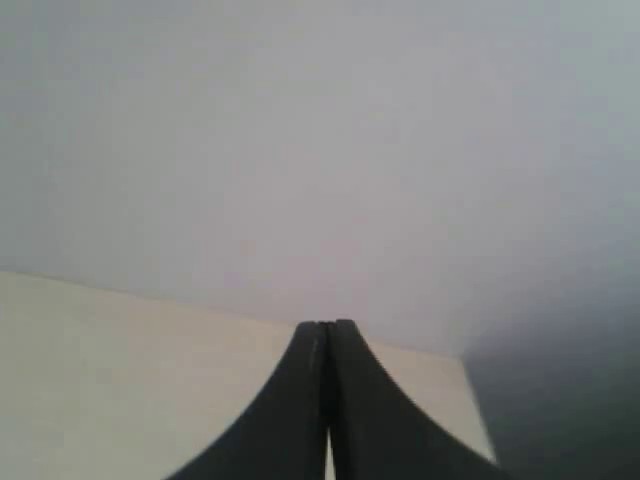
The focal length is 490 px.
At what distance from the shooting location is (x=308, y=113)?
40.3cm

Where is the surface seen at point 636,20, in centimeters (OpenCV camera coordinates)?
(23.7, -14.9, 37.0)

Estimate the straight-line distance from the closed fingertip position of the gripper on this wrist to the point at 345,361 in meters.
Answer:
0.022

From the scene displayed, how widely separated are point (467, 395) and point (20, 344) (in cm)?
50.1

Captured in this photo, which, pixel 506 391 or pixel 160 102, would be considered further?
pixel 506 391

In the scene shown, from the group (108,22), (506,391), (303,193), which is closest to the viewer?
(108,22)

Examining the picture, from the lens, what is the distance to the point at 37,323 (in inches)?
17.95

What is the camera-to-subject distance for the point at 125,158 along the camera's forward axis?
16.38 inches

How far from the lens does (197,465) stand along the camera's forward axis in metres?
0.068

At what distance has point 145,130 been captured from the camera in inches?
15.78

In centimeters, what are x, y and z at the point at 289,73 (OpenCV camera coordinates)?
(-2.2, -11.3, 38.0)

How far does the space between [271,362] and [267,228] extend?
156 mm

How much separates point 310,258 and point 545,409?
0.519 metres

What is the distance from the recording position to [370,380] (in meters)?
0.089

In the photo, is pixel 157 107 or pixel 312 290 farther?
pixel 312 290

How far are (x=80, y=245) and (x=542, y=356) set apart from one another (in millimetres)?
594

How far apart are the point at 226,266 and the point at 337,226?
0.123 metres

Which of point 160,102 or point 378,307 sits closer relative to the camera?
point 160,102

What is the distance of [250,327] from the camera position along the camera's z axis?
1.836 feet

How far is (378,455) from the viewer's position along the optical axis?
68 millimetres

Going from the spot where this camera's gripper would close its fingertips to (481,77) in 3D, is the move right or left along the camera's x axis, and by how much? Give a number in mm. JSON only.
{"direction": "right", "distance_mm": 127}

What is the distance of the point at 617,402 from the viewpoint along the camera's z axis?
787 millimetres

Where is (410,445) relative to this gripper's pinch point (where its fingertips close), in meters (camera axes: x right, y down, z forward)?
(0.011, -0.002, -0.051)

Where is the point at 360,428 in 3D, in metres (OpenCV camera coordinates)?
(0.006, 0.031, 0.074)

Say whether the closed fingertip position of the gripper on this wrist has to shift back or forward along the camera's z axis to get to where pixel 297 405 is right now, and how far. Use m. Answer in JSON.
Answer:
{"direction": "back", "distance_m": 0.037}

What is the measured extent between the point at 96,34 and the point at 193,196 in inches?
6.00

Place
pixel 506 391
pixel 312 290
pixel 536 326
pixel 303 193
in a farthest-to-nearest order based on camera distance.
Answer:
pixel 506 391 → pixel 536 326 → pixel 312 290 → pixel 303 193
